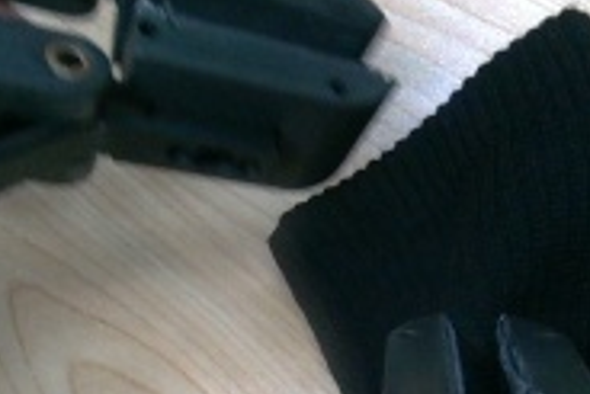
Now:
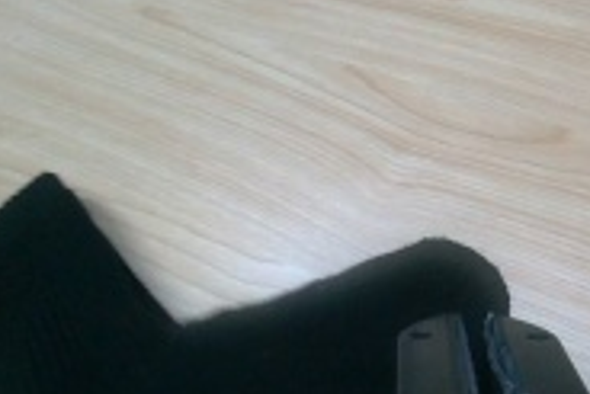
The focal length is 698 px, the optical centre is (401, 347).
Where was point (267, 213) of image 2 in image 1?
out of view
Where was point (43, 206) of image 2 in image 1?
[539, 103]
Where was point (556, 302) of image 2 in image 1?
out of view
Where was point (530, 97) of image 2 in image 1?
out of view
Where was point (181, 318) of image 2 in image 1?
out of view
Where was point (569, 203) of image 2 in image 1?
out of view
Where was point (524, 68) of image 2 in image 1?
out of view
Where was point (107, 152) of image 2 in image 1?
out of view
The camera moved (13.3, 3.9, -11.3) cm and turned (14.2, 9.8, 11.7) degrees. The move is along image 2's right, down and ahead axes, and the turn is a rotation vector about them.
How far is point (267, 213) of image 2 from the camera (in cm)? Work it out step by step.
Same point in image 1: out of view, so can't triangulate
Estimated depth: about 26.0 cm
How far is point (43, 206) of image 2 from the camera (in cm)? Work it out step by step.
Same point in image 1: (539, 103)
Lens distortion: small
Corrected for the turn = (539, 103) rotated by (-14.2, -9.8, -11.7) degrees = (382, 277)
Disparity in x = 382 - 43 = 339 px
Pixels from centre = 382 - 401 = -19 px
Depth = (focal length * move right - pixels from centre * move ahead) / disparity = (698 * 13.3 - (-19) * (-11.3)) / 339 = (9283.4 - 214.7) / 339 = 9068.7 / 339 = 26.8 cm
